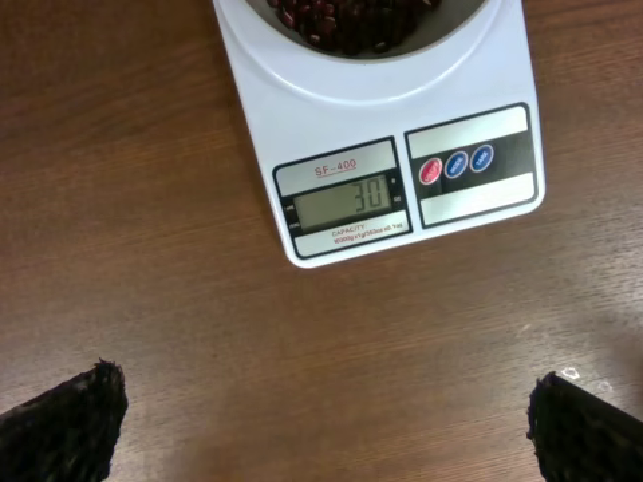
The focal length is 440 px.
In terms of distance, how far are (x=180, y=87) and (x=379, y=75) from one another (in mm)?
116

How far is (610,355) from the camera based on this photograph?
27.8 cm

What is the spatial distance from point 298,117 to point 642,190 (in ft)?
0.699

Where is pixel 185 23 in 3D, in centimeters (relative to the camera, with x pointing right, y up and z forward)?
(-7.6, 12.2, 24.5)

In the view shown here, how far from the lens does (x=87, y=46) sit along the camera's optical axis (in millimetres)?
248

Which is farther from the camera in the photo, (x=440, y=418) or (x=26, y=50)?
(x=440, y=418)

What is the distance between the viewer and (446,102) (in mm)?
228

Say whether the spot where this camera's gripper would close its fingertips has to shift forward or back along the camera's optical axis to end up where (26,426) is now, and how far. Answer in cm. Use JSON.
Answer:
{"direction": "back", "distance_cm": 2.8}

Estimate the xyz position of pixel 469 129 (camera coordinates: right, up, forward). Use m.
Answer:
(0.080, 0.060, 0.232)

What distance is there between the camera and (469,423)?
11.32 inches

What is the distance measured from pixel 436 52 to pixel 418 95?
0.077ft

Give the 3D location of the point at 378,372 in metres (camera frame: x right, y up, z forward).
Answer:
(0.037, -0.086, 0.282)

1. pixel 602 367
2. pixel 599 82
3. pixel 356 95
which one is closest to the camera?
pixel 356 95

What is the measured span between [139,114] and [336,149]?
11.8 centimetres

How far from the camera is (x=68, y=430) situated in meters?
0.077

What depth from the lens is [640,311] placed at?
272 mm

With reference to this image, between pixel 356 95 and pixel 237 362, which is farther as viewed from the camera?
pixel 237 362

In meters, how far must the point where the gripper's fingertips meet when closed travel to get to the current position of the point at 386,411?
0.211

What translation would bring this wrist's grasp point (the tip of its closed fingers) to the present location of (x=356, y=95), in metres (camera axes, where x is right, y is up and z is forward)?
(0.016, 0.108, 0.127)

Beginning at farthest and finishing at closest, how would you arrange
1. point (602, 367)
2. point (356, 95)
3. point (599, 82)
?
point (602, 367) > point (599, 82) > point (356, 95)

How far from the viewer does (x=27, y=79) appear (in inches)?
9.93

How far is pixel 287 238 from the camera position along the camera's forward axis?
0.248 m

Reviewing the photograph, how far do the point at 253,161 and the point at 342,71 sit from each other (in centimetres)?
7.7

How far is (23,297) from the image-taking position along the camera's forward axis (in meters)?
0.276

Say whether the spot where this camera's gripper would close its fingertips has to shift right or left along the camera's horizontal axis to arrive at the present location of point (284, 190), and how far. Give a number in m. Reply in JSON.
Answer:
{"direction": "left", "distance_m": 0.022}
